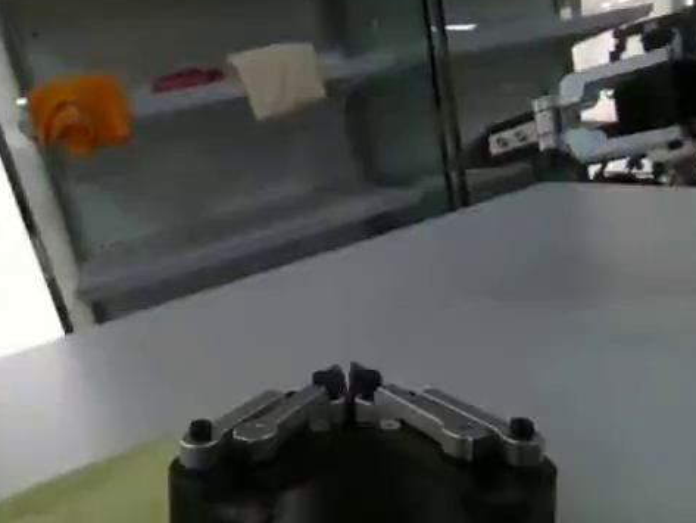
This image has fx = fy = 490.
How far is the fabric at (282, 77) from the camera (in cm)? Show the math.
Real size ≈ 19.0 cm
Opposite edges: (244, 87), (319, 69)
Size in pixels = √((319 − 244)² + (87 − 69)²) = 77 px
Depth = focal length × real size ÷ size in pixels = 490 × 19.0 ÷ 77 = 120.9 cm
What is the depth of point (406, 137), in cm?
139.0
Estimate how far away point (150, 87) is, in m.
1.19
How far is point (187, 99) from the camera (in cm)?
109.8
